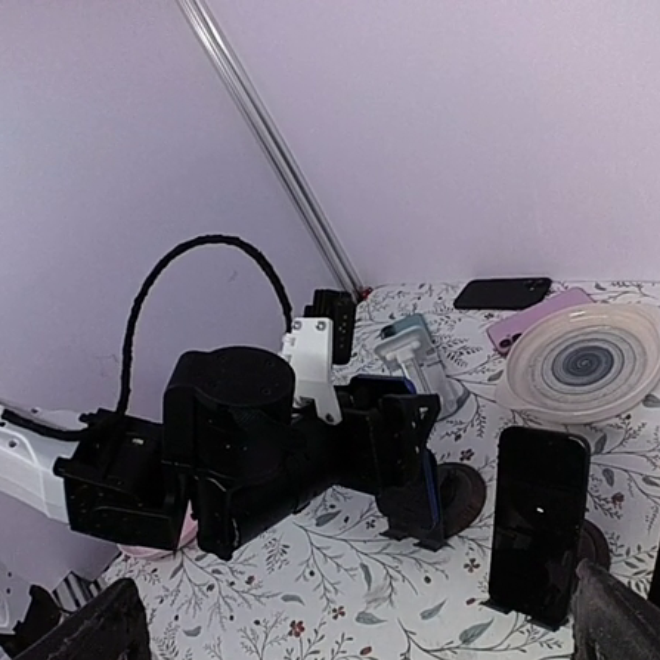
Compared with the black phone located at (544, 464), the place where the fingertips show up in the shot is lower.
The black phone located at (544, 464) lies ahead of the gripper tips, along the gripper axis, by 19.7 centimeters.
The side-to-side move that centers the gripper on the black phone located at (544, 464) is 13.0 centimeters right.
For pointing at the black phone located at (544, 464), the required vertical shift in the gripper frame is down.
